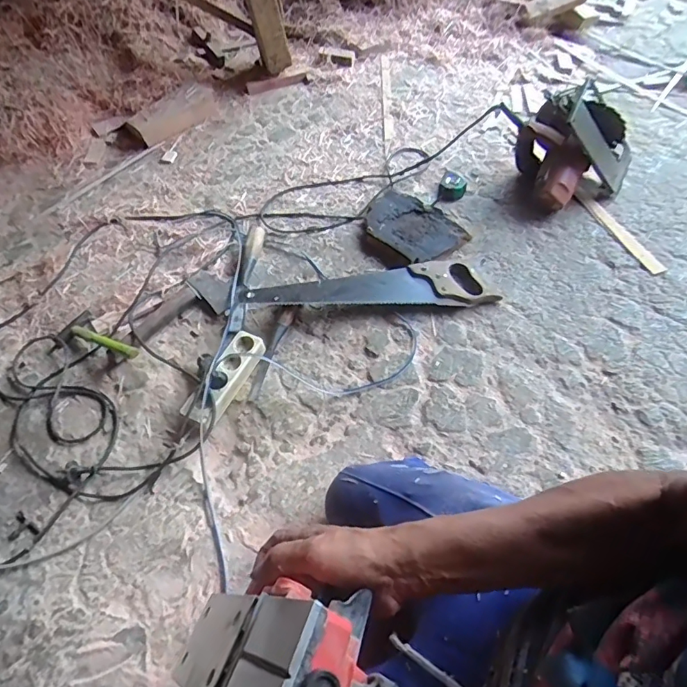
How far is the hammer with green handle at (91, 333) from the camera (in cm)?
96.5
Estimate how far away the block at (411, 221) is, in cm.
112.8
